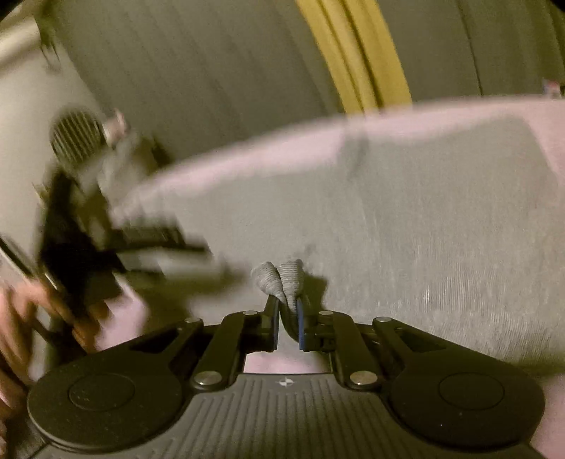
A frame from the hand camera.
<question>Where along the depth axis is point (169,417), counting from the camera? Report lengths in inches.</question>
<answer>approximately 1.7 inches</answer>
<question>Quick one: depth of point (332,45)? Report lengths in inches.</question>
<answer>approximately 29.6 inches</answer>
<question>camera to point (251,48) distance pls
Report lengths in inches.</question>
<answer>approximately 34.3 inches</answer>
<question>closest to cam between point (474,71) and point (473,433)?</question>
<answer>point (473,433)</answer>
